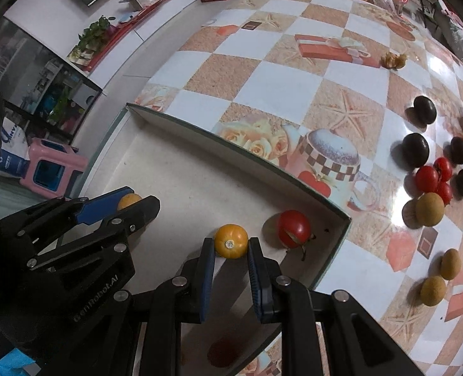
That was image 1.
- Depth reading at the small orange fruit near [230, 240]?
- roughly 4.5 in
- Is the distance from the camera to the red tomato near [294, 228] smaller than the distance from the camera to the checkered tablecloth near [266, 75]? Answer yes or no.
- yes
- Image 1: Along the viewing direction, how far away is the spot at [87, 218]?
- roughly 4.7 in
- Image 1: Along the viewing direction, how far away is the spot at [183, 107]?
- roughly 7.2 in
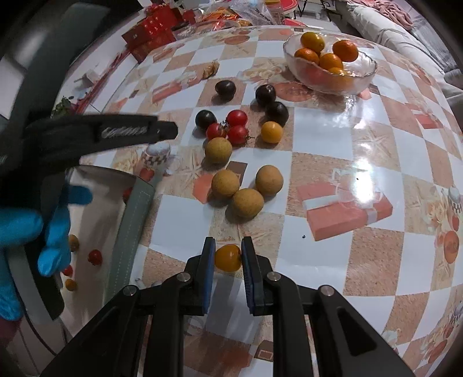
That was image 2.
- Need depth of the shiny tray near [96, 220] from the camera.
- roughly 8.5 in
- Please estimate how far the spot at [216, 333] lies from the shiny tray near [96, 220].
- roughly 8.9 in
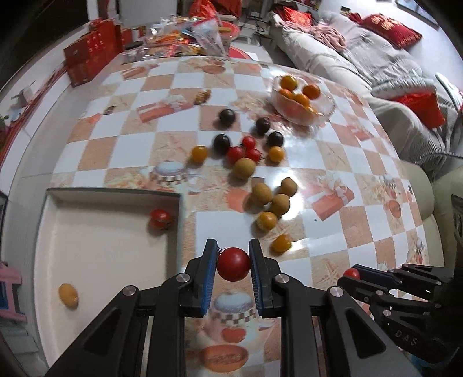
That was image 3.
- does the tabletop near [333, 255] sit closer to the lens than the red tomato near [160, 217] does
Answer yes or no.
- no
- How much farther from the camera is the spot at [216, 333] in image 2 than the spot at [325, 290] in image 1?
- 1.0 in
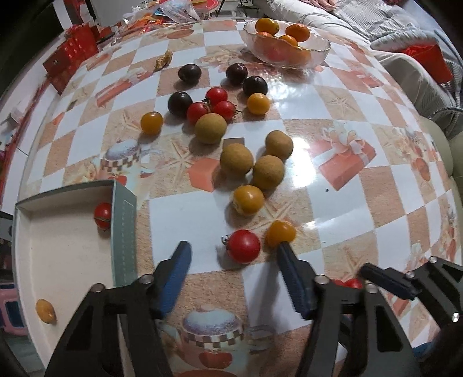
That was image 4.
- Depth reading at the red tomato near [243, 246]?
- roughly 4.4 in
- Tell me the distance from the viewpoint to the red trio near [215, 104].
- roughly 6.1 in
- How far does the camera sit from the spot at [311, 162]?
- roughly 6.0 in
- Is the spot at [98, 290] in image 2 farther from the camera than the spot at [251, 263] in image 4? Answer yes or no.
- yes
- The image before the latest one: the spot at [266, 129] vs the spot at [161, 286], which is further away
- the spot at [266, 129]
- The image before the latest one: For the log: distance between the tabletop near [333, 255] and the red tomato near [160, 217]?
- roughly 8.5 in
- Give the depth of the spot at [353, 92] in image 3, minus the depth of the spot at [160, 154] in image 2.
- 8.1 in
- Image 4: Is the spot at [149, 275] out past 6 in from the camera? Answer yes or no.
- no
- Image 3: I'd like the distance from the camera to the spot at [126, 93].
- roughly 10.9 in
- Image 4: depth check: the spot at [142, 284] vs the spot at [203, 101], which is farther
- the spot at [203, 101]
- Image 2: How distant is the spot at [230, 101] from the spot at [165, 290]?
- roughly 8.7 in
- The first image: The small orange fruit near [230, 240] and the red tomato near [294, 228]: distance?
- roughly 1.5 in
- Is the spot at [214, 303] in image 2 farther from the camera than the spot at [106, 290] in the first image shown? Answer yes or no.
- yes
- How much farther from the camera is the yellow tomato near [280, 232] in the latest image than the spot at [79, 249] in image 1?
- 1.8 in
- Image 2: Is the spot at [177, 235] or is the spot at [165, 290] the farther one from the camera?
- the spot at [177, 235]
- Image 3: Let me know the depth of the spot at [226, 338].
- roughly 5.8 in
